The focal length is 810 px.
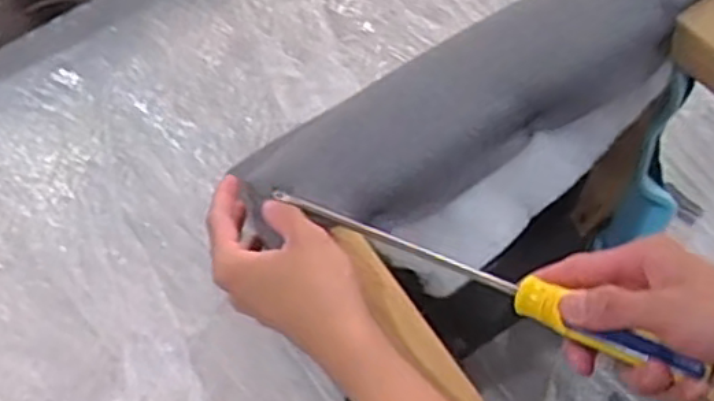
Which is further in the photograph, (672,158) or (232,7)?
(232,7)

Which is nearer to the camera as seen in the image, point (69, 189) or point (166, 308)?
point (166, 308)

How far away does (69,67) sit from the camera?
1.316 meters

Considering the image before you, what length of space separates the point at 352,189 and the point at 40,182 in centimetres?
78.4

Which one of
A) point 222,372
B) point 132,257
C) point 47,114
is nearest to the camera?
point 222,372

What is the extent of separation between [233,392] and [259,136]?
386 mm

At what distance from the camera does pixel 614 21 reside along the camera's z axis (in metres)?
0.620

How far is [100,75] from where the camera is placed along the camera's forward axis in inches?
51.03

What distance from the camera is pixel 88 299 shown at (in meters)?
1.070

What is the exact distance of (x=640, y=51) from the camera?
1.997ft

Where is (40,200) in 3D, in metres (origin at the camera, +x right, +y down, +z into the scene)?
(-0.449, 0.000, 1.173)

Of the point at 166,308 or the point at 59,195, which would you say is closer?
the point at 166,308

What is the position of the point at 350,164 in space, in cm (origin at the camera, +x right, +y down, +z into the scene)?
(-0.5, -2.5, 56.3)

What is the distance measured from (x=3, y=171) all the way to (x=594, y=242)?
0.848 metres

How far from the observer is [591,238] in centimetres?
92.0

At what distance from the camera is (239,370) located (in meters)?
0.988

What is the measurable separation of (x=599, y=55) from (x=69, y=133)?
87.6 centimetres

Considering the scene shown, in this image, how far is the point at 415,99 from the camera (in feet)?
1.924

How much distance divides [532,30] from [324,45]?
2.226 ft

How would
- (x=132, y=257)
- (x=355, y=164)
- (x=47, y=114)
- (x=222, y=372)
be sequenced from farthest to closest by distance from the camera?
(x=47, y=114) > (x=132, y=257) > (x=222, y=372) > (x=355, y=164)

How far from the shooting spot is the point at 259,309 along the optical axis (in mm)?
495

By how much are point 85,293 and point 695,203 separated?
2.663 feet

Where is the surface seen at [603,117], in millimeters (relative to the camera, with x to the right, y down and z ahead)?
(189, -64, 611)
